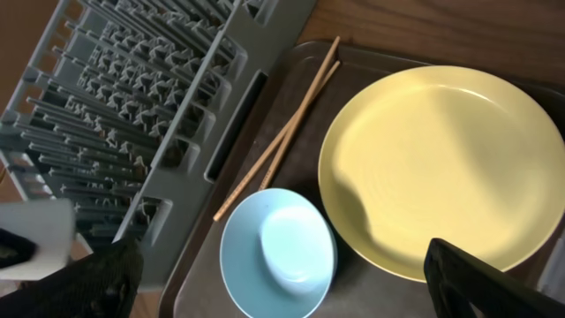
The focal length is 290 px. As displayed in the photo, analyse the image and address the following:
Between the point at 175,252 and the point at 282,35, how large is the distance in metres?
0.297

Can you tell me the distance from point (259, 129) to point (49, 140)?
1.400 ft

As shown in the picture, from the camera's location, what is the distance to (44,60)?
55.5 cm

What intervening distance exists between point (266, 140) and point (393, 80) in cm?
15.5

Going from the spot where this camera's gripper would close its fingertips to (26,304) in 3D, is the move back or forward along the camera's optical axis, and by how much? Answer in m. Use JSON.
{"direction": "back", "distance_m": 0.035}

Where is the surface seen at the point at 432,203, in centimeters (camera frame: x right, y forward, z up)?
(13.0, 24.4, -3.9)

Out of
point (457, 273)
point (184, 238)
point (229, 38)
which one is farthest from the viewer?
point (184, 238)

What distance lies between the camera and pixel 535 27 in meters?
0.244

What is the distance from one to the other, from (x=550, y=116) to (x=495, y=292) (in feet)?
0.775

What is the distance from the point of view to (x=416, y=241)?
0.243 m

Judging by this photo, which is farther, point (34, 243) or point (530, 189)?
point (34, 243)

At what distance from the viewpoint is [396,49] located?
29.7cm

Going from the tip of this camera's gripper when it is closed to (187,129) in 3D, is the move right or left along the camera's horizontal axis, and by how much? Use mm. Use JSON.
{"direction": "left", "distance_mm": 100}

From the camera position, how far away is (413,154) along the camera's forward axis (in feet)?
0.854

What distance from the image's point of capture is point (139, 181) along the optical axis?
429mm

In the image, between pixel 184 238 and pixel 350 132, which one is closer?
pixel 350 132

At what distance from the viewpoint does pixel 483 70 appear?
0.255m

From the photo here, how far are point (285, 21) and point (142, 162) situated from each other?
284mm

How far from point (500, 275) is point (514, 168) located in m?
0.200

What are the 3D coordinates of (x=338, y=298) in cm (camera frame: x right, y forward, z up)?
(5.4, 26.6, -13.1)

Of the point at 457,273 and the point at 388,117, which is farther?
the point at 388,117

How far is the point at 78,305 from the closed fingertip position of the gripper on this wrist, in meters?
0.055

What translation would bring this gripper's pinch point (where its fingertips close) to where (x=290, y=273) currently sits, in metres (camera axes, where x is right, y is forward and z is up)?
(0.010, 0.195, -0.082)

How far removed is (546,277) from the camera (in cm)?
19.6

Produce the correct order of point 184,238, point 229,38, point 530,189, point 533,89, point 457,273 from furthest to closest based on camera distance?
point 184,238
point 229,38
point 533,89
point 530,189
point 457,273

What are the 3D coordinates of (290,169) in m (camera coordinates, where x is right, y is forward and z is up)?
(0.012, 0.323, -0.012)

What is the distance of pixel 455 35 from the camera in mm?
273
